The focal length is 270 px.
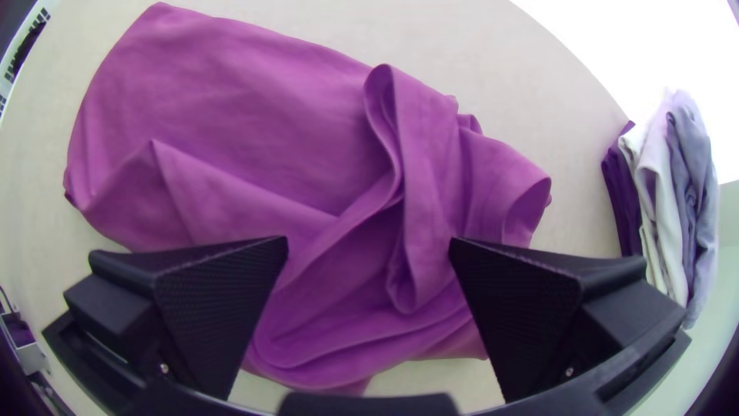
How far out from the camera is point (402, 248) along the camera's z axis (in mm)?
107

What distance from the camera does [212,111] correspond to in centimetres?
10.6

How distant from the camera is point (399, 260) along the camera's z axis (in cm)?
10.9

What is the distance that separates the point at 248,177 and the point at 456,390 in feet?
0.694

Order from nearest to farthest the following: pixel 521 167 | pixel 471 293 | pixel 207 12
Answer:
1. pixel 471 293
2. pixel 521 167
3. pixel 207 12

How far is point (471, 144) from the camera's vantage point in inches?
4.86

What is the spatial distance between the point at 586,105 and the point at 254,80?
33.9 cm

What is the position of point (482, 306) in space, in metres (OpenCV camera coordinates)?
(0.039, 0.045, 0.077)

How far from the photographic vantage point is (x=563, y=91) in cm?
22.2

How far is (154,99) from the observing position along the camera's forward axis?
98 mm

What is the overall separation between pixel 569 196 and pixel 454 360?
0.587ft

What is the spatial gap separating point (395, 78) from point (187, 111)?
10.0 centimetres

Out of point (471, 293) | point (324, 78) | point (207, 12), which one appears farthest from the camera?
point (207, 12)

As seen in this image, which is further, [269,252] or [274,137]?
[274,137]

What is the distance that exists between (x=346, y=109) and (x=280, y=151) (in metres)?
0.037

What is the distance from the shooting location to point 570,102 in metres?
0.222

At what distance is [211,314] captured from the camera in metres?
0.053

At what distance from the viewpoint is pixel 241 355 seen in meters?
0.064

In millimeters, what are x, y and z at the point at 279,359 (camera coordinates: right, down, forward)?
(-42, 84, 95)

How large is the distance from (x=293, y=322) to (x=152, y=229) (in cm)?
8.4

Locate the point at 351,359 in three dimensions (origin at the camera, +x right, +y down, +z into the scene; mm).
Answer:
(-9, 83, 99)

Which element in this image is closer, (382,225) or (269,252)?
(269,252)

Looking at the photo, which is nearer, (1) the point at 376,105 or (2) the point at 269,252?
(2) the point at 269,252
